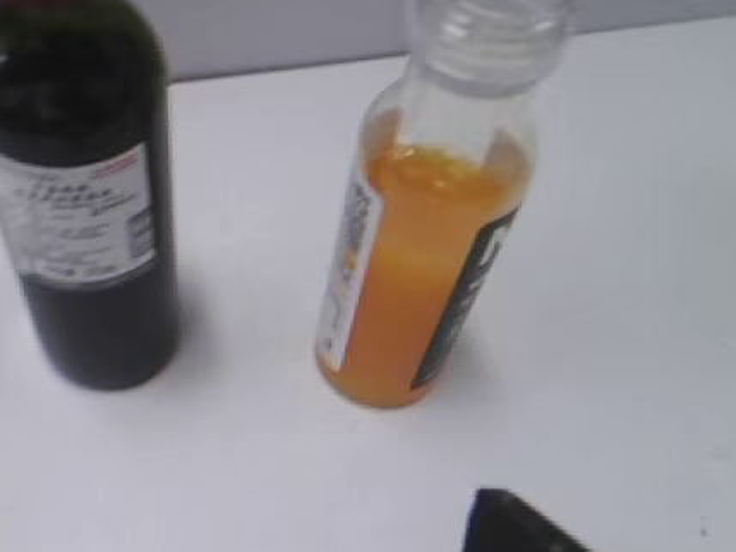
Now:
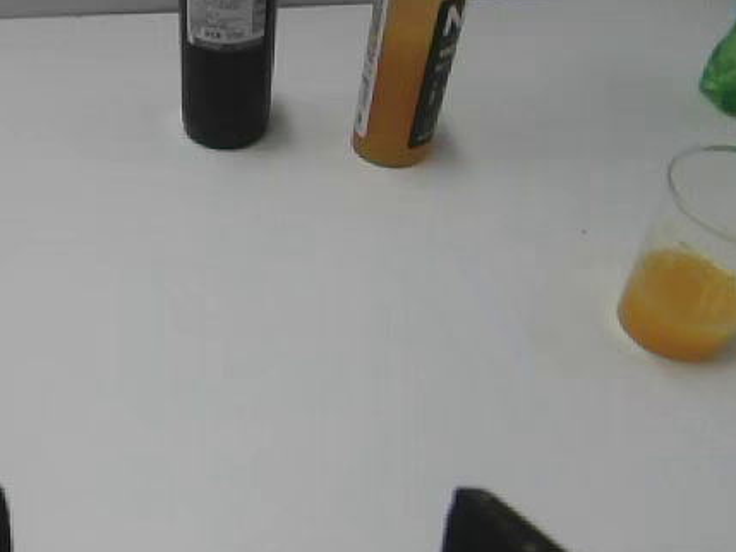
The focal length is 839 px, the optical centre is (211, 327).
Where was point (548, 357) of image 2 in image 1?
out of view
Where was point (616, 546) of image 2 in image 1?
out of view
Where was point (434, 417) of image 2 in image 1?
out of view
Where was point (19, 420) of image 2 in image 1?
out of view
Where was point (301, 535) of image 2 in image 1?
out of view
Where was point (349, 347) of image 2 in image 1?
out of view
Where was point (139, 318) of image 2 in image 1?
out of view
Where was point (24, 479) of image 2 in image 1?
out of view
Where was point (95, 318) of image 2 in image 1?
out of view
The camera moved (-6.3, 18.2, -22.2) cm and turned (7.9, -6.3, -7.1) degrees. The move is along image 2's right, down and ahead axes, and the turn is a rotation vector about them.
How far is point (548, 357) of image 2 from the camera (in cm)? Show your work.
Match in image 1: out of view, so can't triangulate
Estimated depth ≈ 43.8 cm
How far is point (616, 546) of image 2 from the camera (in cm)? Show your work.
Match in image 1: out of view, so can't triangulate
Estimated depth ≈ 36.6 cm
